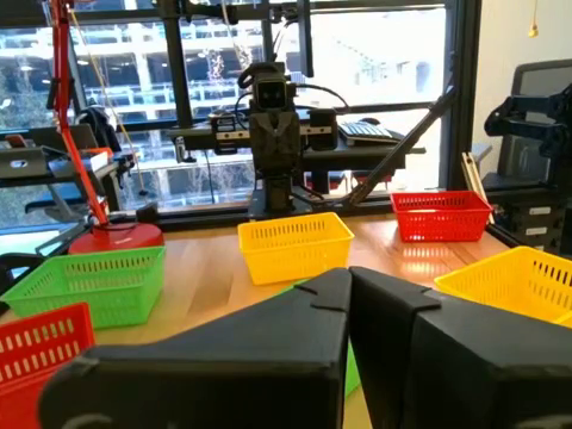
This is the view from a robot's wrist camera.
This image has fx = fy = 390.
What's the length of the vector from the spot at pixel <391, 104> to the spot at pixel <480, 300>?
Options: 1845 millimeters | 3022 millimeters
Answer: 3022 millimeters
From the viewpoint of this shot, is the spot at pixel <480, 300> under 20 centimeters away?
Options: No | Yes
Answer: No
